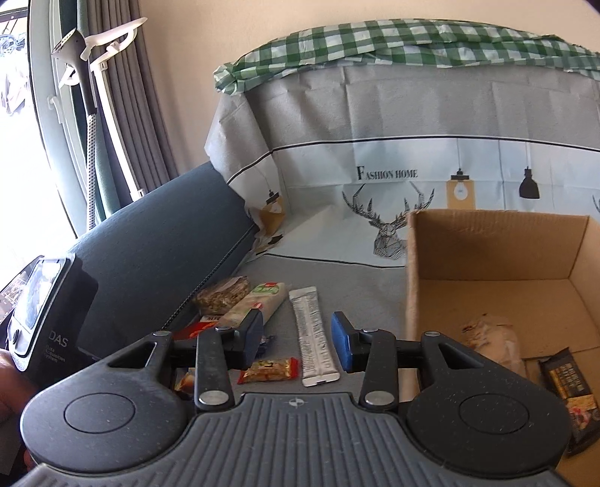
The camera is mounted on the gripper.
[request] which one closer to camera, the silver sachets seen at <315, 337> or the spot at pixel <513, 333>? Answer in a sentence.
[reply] Of the silver sachets seen at <315, 337> and the spot at pixel <513, 333>, nearest the camera position is the spot at pixel <513, 333>.
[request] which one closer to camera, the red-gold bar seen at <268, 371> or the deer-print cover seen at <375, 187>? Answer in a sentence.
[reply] Of the red-gold bar seen at <268, 371> and the deer-print cover seen at <375, 187>, nearest the camera position is the red-gold bar.
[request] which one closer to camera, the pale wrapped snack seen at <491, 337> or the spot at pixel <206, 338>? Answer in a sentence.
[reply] Of the pale wrapped snack seen at <491, 337> and the spot at pixel <206, 338>, nearest the camera position is the spot at pixel <206, 338>.
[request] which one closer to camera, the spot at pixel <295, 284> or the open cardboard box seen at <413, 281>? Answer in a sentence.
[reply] Of the spot at pixel <295, 284> and the open cardboard box seen at <413, 281>, nearest the camera position is the open cardboard box seen at <413, 281>.
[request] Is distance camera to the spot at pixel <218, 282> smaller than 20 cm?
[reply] No.
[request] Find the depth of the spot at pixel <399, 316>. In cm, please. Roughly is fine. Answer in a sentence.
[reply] Looking through the camera, the spot at pixel <399, 316> is about 34 cm away.
